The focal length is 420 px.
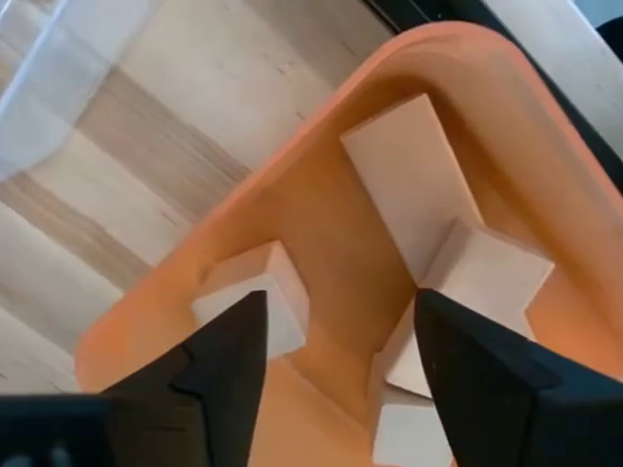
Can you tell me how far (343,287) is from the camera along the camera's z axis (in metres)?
0.17

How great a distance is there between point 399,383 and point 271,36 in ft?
0.41

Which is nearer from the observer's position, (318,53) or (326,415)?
(318,53)

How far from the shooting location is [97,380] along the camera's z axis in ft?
0.36

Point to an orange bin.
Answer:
[558, 222]

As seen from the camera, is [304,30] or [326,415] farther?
[326,415]

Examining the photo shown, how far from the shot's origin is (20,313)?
0.585ft

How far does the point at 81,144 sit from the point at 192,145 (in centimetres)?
4.2

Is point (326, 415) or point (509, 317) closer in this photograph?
point (509, 317)

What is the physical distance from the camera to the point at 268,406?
0.19 meters

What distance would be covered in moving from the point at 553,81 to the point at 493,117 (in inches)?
1.82

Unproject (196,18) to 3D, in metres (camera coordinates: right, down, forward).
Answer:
(-0.038, -0.071, 0.137)

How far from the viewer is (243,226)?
0.16 meters

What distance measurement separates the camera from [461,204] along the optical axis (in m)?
0.14

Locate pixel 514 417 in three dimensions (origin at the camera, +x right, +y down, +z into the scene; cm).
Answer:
(3.1, 2.8, 6.4)

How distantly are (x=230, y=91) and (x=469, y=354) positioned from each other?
114mm

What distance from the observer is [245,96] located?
0.476 ft

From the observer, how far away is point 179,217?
161mm
